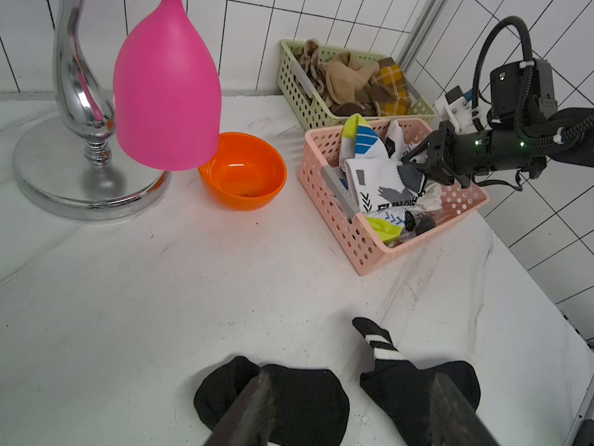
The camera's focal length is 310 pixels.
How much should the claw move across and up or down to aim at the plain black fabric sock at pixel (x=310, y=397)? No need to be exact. left 1 inch, then down 9 inches
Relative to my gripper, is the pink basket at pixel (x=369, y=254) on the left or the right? right
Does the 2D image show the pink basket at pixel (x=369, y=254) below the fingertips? no
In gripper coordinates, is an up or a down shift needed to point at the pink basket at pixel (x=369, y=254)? down
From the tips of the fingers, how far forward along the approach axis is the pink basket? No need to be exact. 11 inches
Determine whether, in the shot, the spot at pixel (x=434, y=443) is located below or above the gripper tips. below
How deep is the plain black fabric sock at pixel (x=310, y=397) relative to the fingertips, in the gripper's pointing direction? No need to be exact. 6 inches
